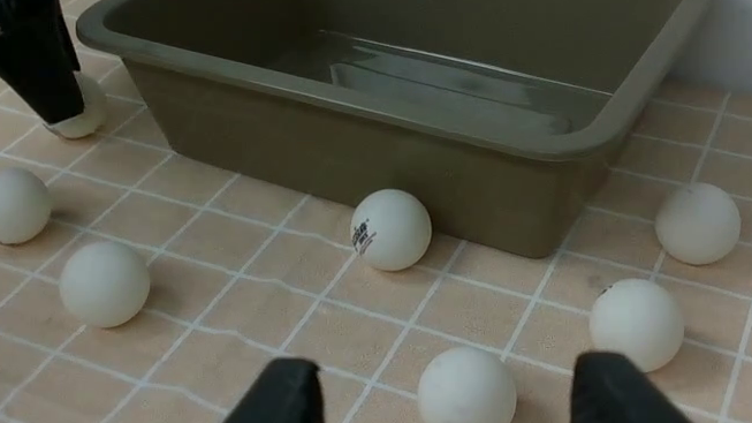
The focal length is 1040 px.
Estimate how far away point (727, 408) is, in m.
0.45
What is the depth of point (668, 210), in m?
0.51
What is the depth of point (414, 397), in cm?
45.8
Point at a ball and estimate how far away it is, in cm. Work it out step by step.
Location: (468, 387)
Edges: (418, 398), (516, 398)
Size in the image = 516 - 418 = 98 px
Physical size ≈ 3.9 cm
Distance = focal length · physical size / size in the image = 1040 · 3.9 / 98 = 41.4 cm
